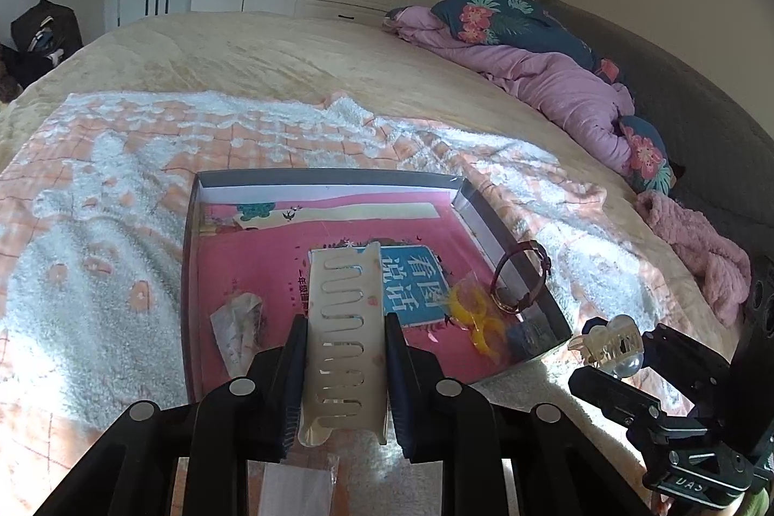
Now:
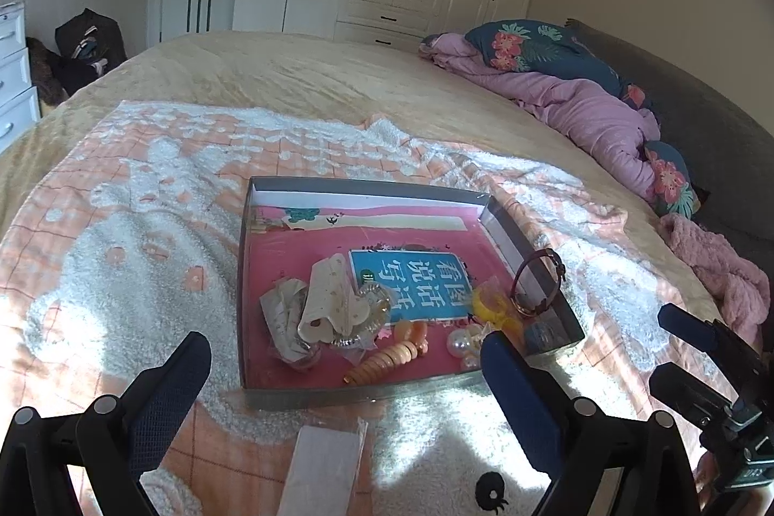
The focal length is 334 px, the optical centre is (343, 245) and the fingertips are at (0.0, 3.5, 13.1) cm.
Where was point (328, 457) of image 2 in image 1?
[299, 496]
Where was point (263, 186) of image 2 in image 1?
[212, 182]
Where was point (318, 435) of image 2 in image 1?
[285, 473]
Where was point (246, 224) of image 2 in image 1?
[192, 227]
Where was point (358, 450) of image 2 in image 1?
[331, 486]
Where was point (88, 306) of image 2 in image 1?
[34, 336]
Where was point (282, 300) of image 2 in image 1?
[234, 320]
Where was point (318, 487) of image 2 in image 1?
out of view
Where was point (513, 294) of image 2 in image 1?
[493, 289]
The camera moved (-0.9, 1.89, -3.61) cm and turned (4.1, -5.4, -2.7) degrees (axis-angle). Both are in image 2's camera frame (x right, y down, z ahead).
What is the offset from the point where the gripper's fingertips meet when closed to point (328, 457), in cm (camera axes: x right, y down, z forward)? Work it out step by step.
Match in image 1: (299, 496)
Lens distortion: too large to triangulate
Depth ≈ 17.0 cm
Right of the camera ≈ -0.9 cm
Down from the camera ≈ 12.7 cm
From the fingertips = (right, down, depth) - fingertips = (-0.9, 12.7, 17.0) - (0.0, 3.5, 13.1) = (-0.9, 9.2, 3.9) cm
Is that point where the fingertips would close? no
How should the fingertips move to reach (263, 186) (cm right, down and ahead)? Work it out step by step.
Match in image 1: (212, 182)
Lens distortion: too large to triangulate
Depth ≈ 33.9 cm
Right of the camera ≈ -8.4 cm
Down from the camera ≈ -6.2 cm
From the fingertips = (right, down, depth) - fingertips = (-8.4, -6.2, 33.9) - (0.0, 3.5, 13.1) = (-8.4, -9.7, 20.8) cm
Is that point where the fingertips would close? no
